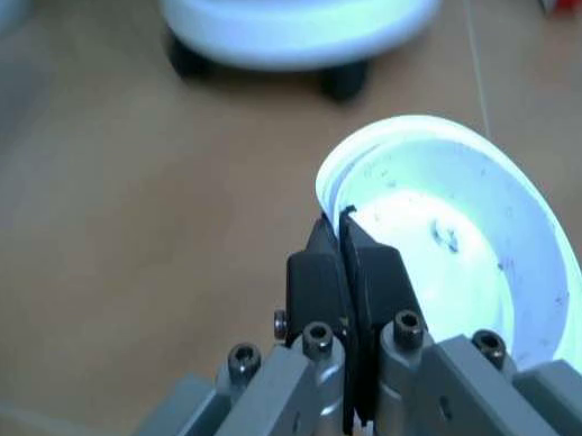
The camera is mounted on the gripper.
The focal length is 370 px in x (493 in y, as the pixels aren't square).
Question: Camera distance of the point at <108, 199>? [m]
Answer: 0.429

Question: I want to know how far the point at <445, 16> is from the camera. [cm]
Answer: 63.4

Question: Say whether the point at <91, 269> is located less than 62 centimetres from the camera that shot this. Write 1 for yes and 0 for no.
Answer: 1

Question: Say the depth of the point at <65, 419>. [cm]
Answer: 28.6

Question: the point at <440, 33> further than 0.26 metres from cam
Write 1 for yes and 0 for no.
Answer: 1

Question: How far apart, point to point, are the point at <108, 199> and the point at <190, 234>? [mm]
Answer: 120

